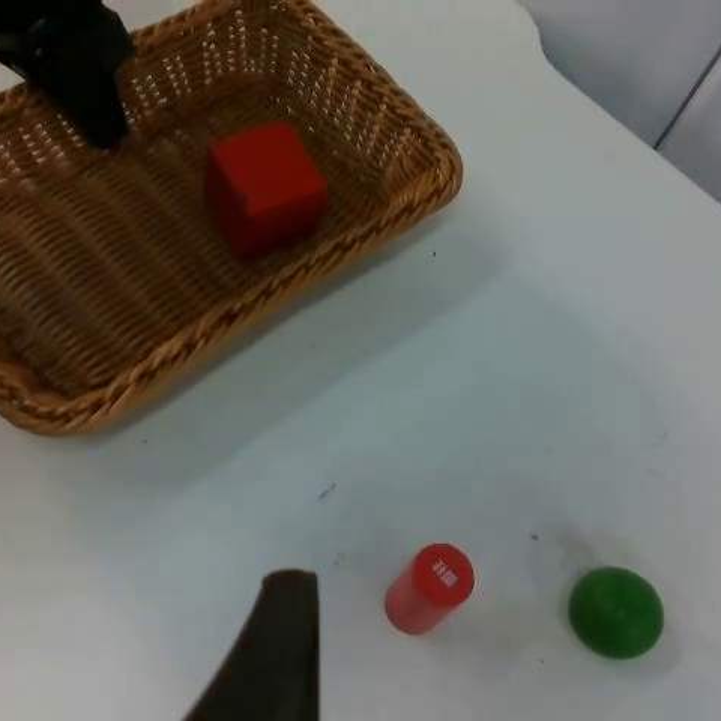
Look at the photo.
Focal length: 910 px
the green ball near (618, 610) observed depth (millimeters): 430
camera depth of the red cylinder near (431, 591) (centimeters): 39.9
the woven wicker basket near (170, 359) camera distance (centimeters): 43.7
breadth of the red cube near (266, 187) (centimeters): 6.4
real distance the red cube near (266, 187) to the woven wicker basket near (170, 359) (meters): 0.111
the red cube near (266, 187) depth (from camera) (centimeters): 48.1
